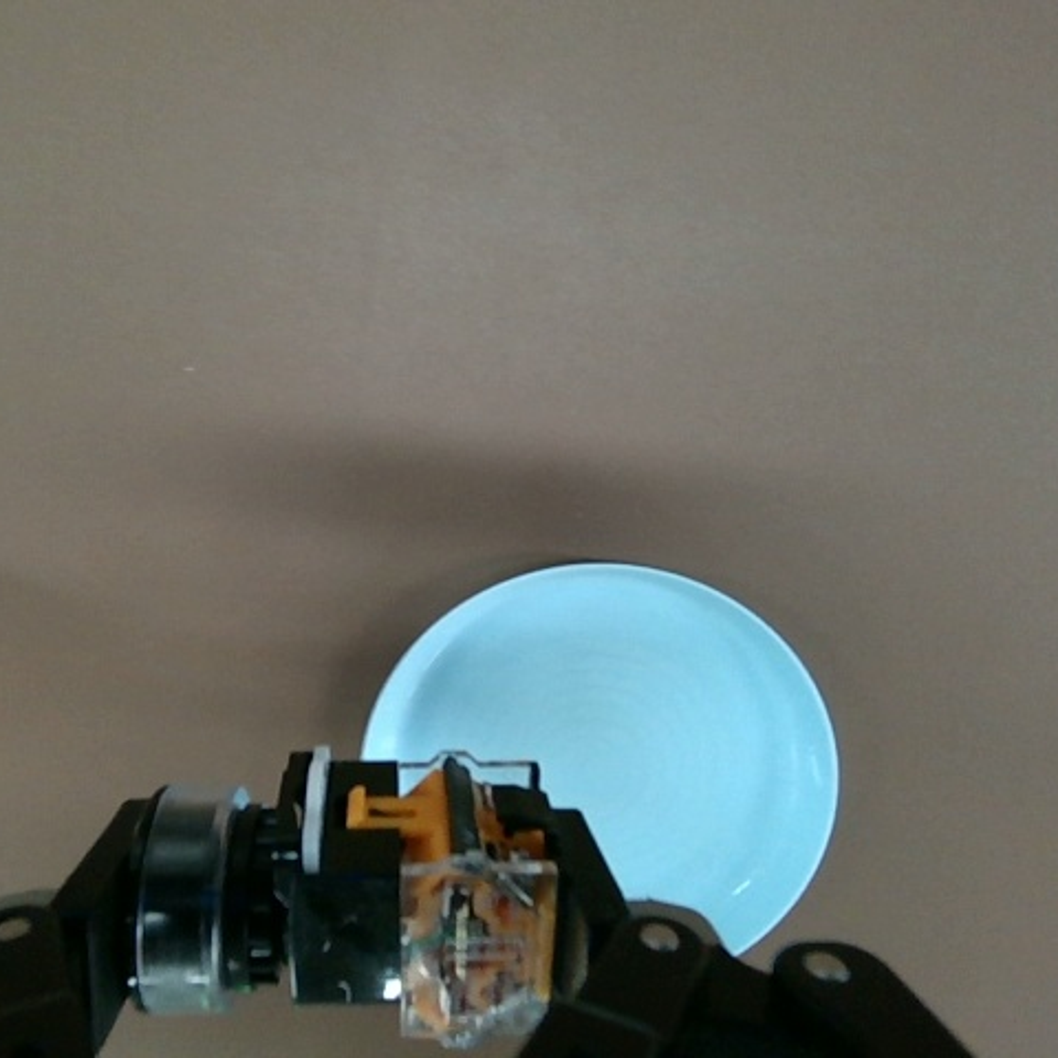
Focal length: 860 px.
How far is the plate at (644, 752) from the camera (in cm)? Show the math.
True size ≈ 17.5 cm
Edges: (439, 619), (832, 829)
Size in the image = √((832 - 439)² + (829 - 619)²) = 446 px
Distance from the camera = focal length · true size / size in the image = 860 · 17.5 / 446 = 33.7 cm
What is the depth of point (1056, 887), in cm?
34.9
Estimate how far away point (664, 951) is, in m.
0.107
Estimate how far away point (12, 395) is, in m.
0.340
